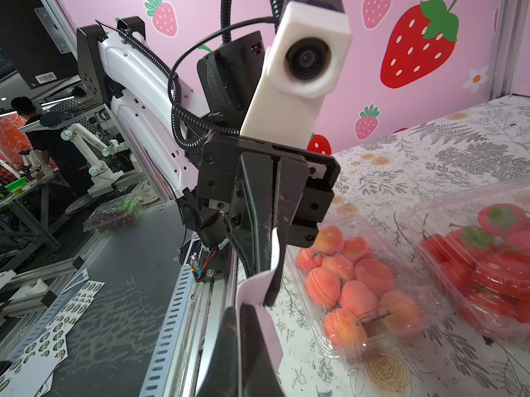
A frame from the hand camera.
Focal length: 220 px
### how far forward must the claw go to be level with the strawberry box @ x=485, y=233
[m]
About 0.149 m along the axis.

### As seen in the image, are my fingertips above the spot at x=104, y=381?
Yes.

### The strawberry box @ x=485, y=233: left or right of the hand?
My answer: right.

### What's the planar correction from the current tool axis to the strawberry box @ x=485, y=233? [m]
It's 0.282 m to the right and 0.064 m down.

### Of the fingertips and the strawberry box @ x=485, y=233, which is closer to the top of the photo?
The strawberry box @ x=485, y=233 is closer to the top edge than the fingertips.

